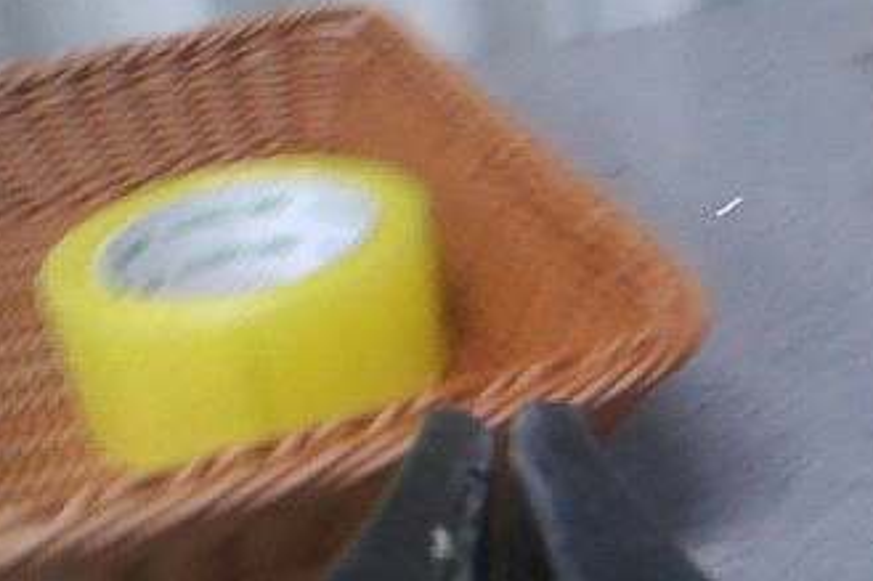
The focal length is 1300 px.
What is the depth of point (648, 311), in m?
0.311
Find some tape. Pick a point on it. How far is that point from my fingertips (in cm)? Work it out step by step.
Where the fingertips would meet: at (485, 563), depth ~ 11.6 cm
Tape: at (242, 303), depth ~ 33.3 cm
Ahead = object depth - fingertip depth = 33.3 - 11.6 = 21.7 cm
Right of the fingertips ~ -6.3 cm
Down from the fingertips ~ -0.4 cm
Total distance = sqrt(ahead**2 + right**2 + down**2) = sqrt(21.7**2 + (-6.3)**2 + (-0.4)**2) = 22.6 cm
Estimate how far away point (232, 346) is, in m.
0.328
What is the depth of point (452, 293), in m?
0.426
